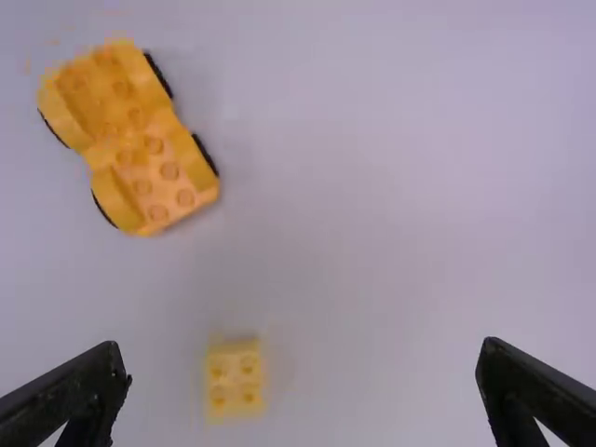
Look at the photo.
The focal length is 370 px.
How far to the left or right of where the gripper is pointing is the small block?
A. left 4 centimeters
B. right 4 centimeters
A

Up or down, and how much, to bring the fingers in line with the small block in the wrist camera picture?
A. up 9 centimeters
B. down 9 centimeters
B

How far does the TCP still need to travel forward to reach the level of the small block?
A. 3 centimeters
B. 7 centimeters
C. 15 centimeters
D. 31 centimeters
B

